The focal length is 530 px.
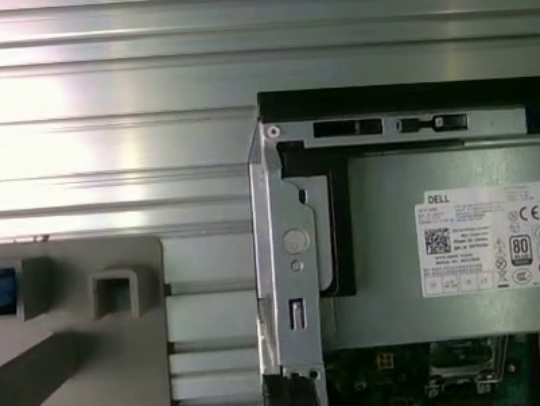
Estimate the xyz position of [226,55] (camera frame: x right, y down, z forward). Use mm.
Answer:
(-31, -103, 373)

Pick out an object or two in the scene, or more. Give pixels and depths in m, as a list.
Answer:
- ribbed table (96,43): 0.368 m
- power supply (485,258): 0.217 m
- grey fixture (69,367): 0.344 m

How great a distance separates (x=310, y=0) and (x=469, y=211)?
0.224 m

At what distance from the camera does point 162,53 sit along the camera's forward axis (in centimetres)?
37.0

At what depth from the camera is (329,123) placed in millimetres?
205

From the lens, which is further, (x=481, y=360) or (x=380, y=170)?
(x=481, y=360)

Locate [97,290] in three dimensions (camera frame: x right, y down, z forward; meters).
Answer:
(-0.105, 0.053, 0.321)

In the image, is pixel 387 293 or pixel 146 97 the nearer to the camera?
pixel 387 293

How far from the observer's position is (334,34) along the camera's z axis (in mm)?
378

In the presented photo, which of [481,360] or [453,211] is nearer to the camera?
[453,211]

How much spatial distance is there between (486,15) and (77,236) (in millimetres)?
331

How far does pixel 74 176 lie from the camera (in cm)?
36.4

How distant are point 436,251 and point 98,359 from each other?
0.803 ft

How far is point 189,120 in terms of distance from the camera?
1.214 ft

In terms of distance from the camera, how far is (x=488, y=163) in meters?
0.218

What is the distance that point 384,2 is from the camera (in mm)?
381

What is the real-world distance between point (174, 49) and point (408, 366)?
268 millimetres

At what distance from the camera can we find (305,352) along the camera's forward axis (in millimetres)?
197
